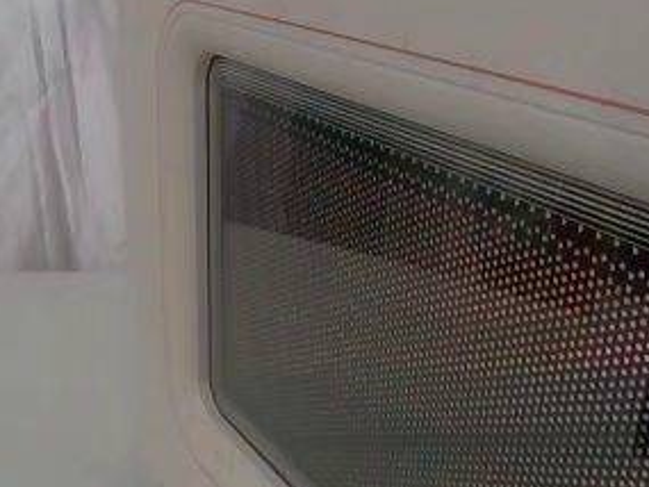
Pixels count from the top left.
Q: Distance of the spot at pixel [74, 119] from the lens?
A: ~650 millimetres
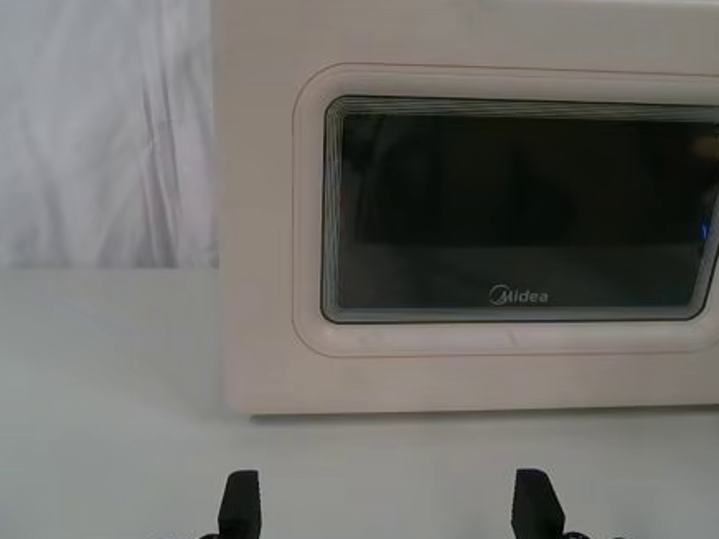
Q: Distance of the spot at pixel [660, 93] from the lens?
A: ~329 millimetres
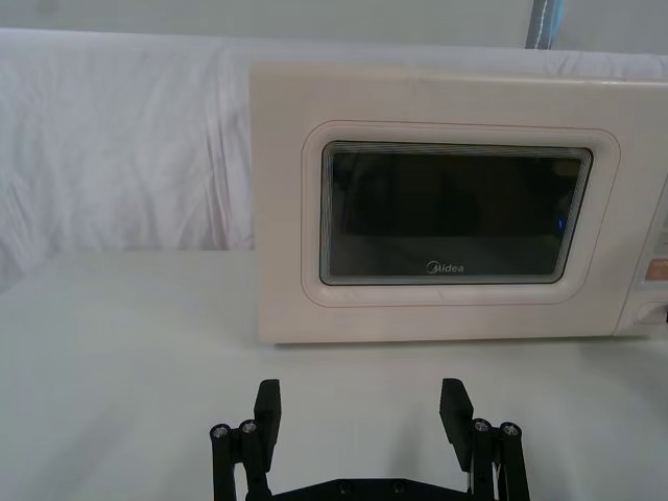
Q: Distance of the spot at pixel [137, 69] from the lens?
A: ~579 millimetres
